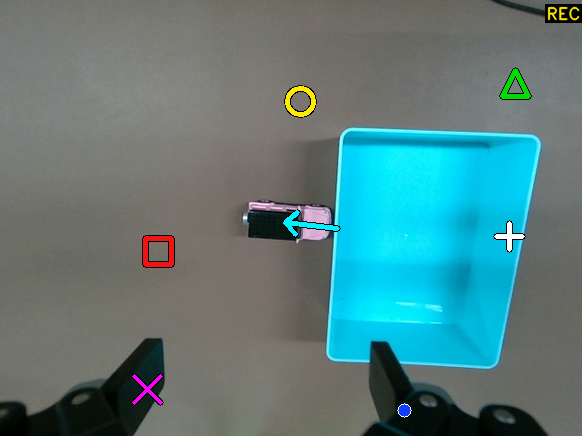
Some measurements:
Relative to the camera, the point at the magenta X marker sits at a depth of 133 millimetres.
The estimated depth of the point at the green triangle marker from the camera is 463 millimetres.
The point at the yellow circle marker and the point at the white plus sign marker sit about 324 millimetres from each other.
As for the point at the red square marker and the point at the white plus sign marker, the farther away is the point at the red square marker.
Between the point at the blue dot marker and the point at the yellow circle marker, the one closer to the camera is the point at the blue dot marker.
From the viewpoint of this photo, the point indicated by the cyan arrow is 498 millimetres away.
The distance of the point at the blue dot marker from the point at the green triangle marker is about 506 millimetres.
